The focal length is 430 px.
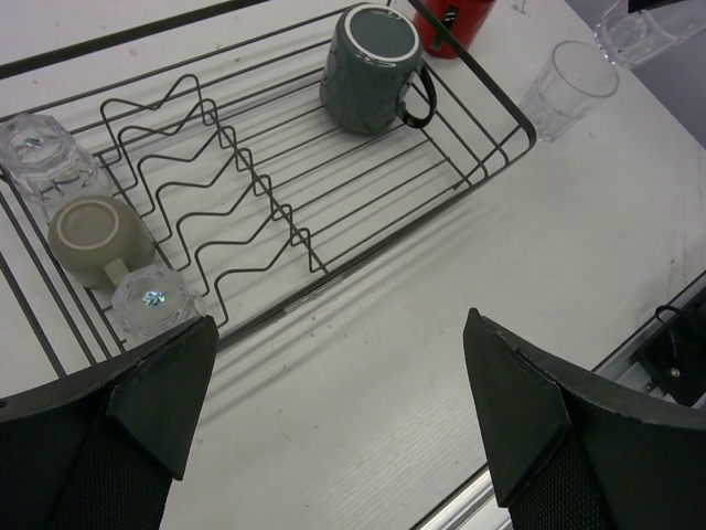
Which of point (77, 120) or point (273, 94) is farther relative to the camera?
point (273, 94)

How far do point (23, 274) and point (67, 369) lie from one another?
0.091 meters

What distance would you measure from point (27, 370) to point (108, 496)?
32.1 centimetres

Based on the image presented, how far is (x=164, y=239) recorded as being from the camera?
1.249ft

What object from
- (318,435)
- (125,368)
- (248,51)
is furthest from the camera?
(248,51)

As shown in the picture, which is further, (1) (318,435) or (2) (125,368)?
(1) (318,435)

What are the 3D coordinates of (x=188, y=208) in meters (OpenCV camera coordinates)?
(-0.163, -0.057, 0.406)

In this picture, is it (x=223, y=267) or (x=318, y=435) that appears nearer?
(x=318, y=435)

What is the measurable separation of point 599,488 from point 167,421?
0.098m

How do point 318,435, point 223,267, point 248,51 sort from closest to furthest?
point 318,435 < point 223,267 < point 248,51

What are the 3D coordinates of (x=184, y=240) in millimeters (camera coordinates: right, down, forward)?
(-161, -26, 393)

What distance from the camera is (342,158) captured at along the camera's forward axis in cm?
46.5

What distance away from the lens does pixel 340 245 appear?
0.425m

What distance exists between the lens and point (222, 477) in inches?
12.96

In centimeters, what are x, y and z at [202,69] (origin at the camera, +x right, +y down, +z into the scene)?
(-17.4, -22.0, 47.0)

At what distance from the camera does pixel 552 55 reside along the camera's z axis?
47.2 centimetres

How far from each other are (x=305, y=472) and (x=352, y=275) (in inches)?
6.97

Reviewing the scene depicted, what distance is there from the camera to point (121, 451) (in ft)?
0.294

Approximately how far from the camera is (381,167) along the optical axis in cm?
47.1

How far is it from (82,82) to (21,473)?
48.6 centimetres

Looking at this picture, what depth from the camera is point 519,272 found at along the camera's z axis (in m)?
0.459

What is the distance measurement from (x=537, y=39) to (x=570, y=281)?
14.96 inches

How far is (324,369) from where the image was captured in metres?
0.377
